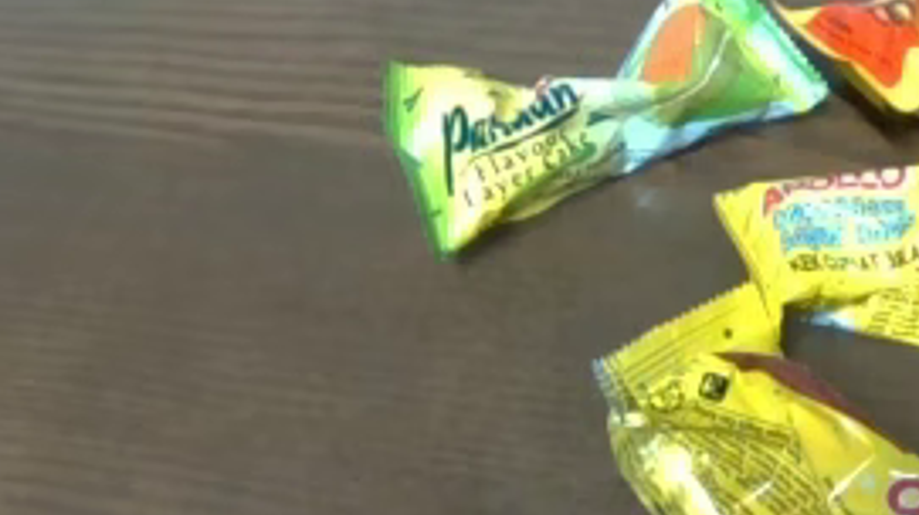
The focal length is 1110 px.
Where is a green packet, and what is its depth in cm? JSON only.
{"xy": [503, 143], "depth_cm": 29.3}
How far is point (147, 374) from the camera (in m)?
0.28
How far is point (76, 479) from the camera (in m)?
0.26
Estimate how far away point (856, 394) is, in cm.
26.4
